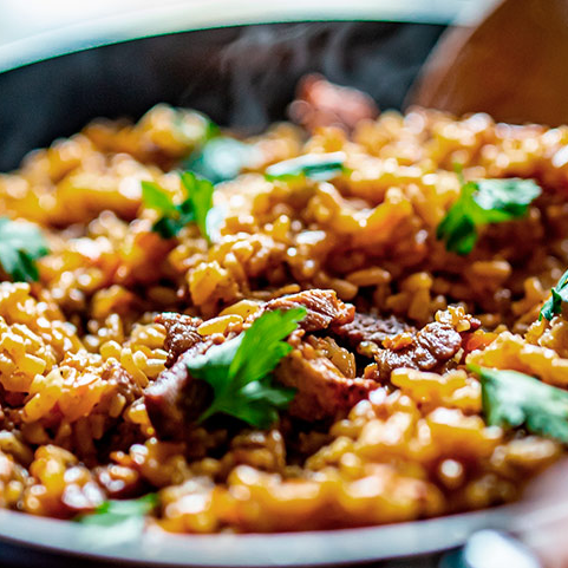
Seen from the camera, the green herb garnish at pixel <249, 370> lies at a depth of 33.5 centimetres.
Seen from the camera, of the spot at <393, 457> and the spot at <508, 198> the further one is the spot at <508, 198>.
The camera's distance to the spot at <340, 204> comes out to 38.3 centimetres.
